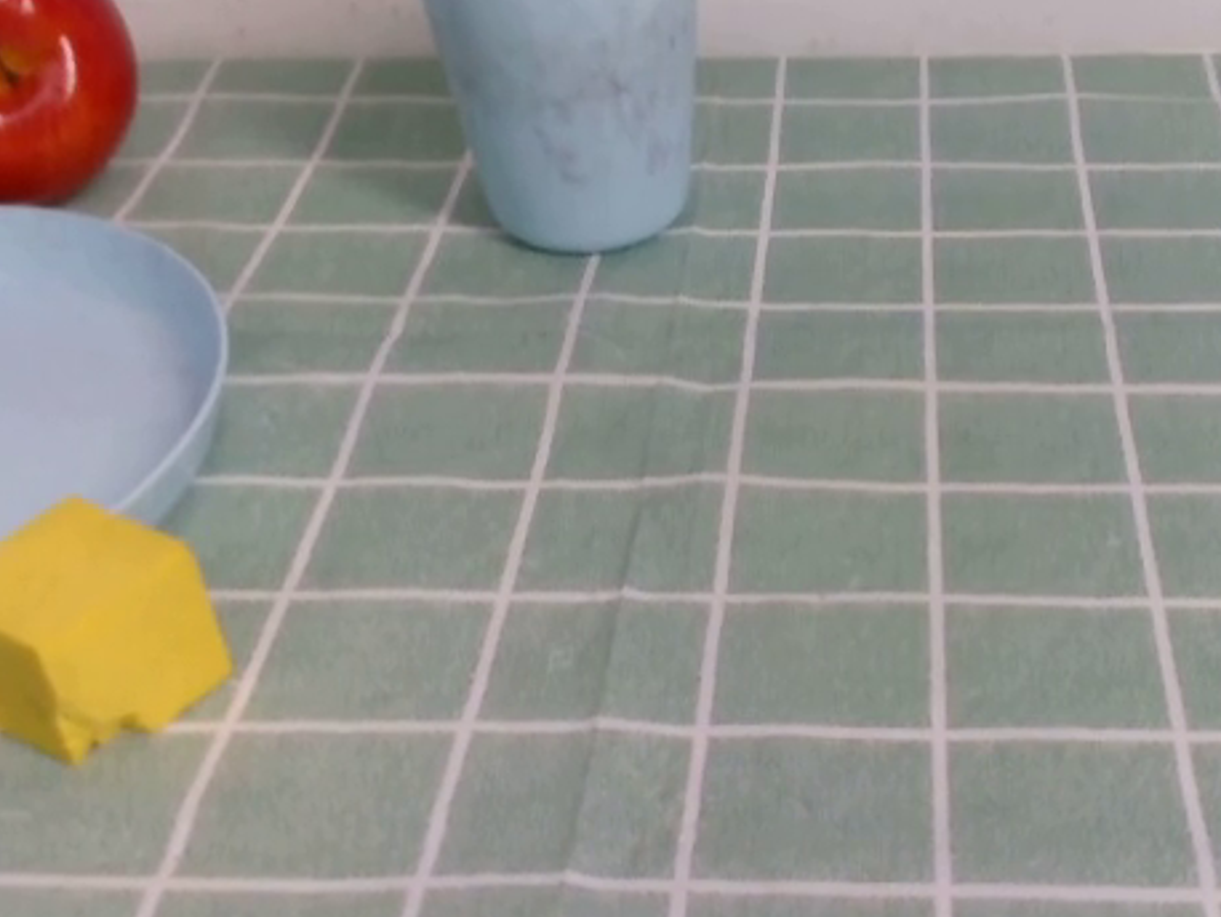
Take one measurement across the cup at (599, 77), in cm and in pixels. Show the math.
Actual size ≈ 6.7 cm
Endpoints: (449, 77), (694, 77)
Size in the image = 694 - 449 = 245 px
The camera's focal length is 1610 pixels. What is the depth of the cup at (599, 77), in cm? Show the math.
Distance = focal length * actual size / size in the image = 1610 * 6.7 / 245 = 44.0 cm
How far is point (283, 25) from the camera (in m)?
0.577
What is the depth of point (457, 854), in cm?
30.4
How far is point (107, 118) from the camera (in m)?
0.484
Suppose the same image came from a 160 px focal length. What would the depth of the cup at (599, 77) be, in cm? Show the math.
Distance = focal length * actual size / size in the image = 160 * 6.7 / 245 = 4.4 cm
